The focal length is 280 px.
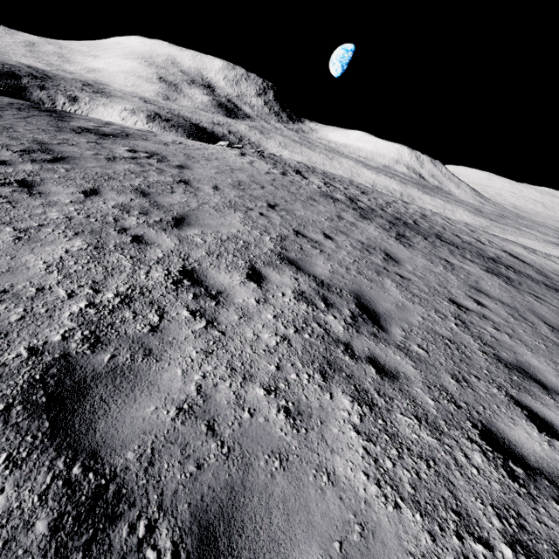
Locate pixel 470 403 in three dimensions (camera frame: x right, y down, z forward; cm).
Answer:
(225, 146, 330)

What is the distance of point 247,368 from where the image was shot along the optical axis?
2795 millimetres

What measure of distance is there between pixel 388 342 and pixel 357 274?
2333 millimetres

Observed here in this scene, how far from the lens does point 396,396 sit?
9.86 ft

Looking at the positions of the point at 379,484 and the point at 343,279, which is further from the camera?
the point at 343,279

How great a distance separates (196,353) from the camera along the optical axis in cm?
278

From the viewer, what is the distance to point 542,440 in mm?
3078

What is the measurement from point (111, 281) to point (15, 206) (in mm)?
2604

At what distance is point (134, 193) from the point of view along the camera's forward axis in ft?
21.5

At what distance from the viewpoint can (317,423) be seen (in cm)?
245

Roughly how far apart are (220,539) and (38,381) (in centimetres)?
168

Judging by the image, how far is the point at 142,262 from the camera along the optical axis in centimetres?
402

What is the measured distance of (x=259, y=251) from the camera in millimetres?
5547

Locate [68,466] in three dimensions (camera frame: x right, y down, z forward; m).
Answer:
(-1.25, 1.11, 1.65)

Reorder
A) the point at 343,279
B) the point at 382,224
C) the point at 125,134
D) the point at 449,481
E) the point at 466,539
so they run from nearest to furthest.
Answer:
the point at 466,539 < the point at 449,481 < the point at 343,279 < the point at 382,224 < the point at 125,134

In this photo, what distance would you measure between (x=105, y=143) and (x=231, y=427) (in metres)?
11.8

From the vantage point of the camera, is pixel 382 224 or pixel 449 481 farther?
pixel 382 224

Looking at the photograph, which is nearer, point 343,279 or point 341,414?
point 341,414

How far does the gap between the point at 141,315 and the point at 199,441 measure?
1582mm

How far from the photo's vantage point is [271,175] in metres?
15.2

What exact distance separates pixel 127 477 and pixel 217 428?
0.64m

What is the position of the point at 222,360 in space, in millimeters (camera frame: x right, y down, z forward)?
(-572, 808, 2795)

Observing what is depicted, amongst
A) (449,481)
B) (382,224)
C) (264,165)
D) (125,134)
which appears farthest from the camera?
(264,165)
